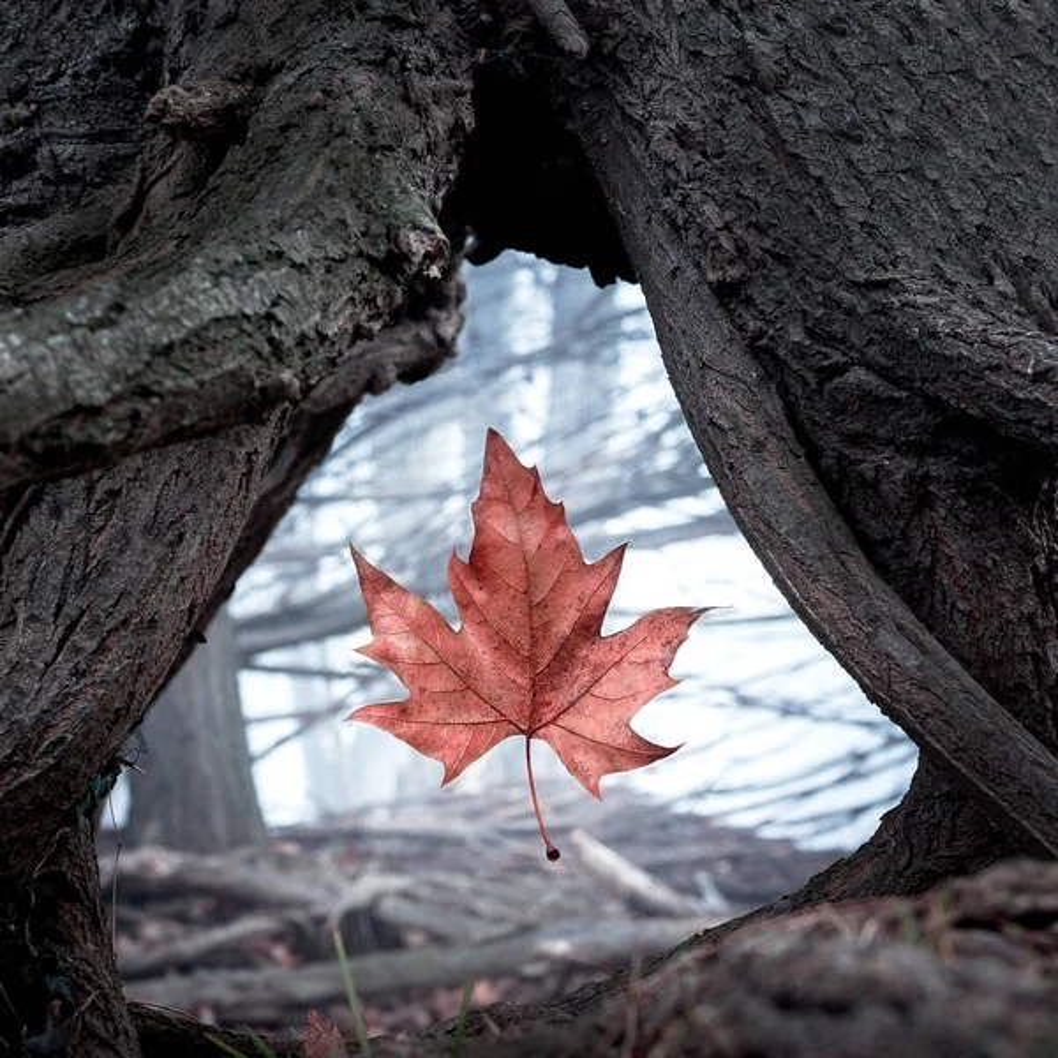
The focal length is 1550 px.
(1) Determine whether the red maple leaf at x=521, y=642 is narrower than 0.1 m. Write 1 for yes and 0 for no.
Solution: 0
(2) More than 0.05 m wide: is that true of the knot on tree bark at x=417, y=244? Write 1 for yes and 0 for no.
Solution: 0
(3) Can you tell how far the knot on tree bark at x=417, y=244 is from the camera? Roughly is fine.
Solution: The camera sees the knot on tree bark at x=417, y=244 at a depth of 0.69 m.
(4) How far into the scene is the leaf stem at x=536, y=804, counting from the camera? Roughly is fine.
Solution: Seen from the camera, the leaf stem at x=536, y=804 lies at a depth of 0.68 m.
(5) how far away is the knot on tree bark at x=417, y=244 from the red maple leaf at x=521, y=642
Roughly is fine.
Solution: From the red maple leaf at x=521, y=642 to the knot on tree bark at x=417, y=244 it is 0.20 m.
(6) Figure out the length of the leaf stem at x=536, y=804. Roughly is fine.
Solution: Measured along its longest side, the leaf stem at x=536, y=804 is about 0.06 m.
